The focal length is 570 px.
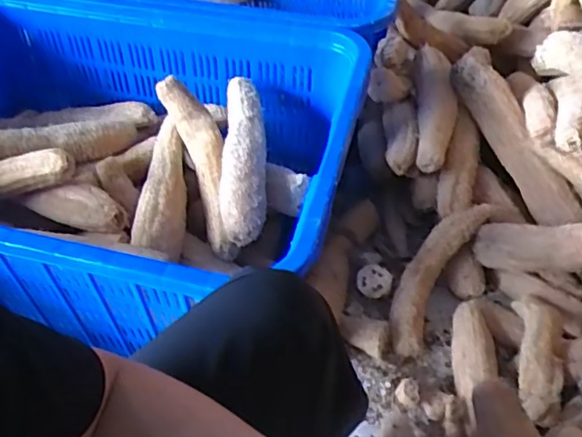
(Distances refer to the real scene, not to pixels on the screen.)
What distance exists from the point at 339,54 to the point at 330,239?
0.355 m

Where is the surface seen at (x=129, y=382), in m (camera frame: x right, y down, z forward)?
(-0.117, 0.118, 0.408)

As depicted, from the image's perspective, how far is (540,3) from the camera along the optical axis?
1303 millimetres

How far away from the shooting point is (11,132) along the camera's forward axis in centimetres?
97.8

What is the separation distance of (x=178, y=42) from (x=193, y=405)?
811 mm

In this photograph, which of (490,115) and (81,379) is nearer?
(81,379)

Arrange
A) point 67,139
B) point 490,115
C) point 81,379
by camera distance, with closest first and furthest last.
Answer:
point 81,379, point 67,139, point 490,115

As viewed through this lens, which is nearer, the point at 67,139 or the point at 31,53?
the point at 67,139

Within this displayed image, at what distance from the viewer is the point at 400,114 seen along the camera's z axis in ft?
3.805

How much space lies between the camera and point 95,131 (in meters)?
1.049

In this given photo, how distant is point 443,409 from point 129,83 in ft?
2.743

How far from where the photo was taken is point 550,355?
0.873m

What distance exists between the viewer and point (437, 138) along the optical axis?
3.532ft

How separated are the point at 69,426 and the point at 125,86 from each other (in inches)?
34.73

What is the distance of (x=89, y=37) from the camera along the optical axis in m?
1.095

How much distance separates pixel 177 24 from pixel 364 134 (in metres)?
0.445

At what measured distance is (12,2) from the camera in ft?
3.549

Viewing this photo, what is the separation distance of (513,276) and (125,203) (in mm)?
722

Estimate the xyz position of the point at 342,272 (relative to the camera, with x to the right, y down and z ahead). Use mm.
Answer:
(98, 101, 1070)

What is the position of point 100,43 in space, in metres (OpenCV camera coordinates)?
(-0.371, -0.339, 1.100)

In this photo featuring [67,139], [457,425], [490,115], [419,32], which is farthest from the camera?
[419,32]

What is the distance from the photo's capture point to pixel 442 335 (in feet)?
3.403

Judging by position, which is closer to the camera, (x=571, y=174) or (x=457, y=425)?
(x=457, y=425)
